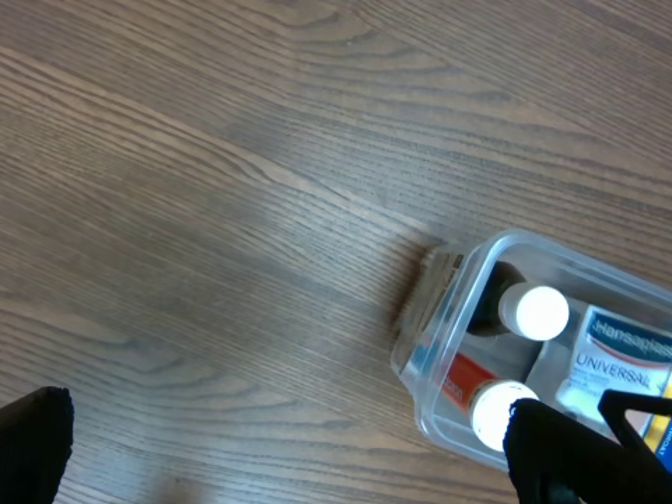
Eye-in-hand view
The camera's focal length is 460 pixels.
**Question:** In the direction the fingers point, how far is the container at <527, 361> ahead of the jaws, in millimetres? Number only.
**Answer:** 221

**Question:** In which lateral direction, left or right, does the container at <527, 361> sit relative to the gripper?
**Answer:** right

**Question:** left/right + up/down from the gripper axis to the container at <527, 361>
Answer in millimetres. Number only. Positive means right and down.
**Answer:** (194, 168)

